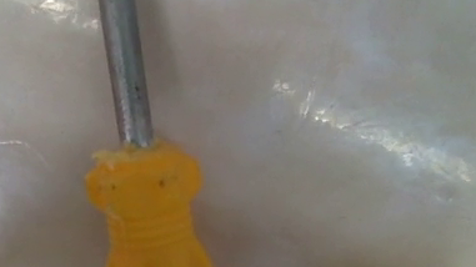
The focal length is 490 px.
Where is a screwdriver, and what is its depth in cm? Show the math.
Location: (143, 185)
Opposite edges: (86, 182), (197, 168)
Apparent size = √((197 − 86)² + (182 − 168)²) = 112 px
Real size ≈ 1.7 cm
Depth = focal length × real size / apparent size = 490 × 1.7 / 112 = 7.4 cm
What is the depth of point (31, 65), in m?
0.080
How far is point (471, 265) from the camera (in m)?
0.089
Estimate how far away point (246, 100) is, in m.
0.081
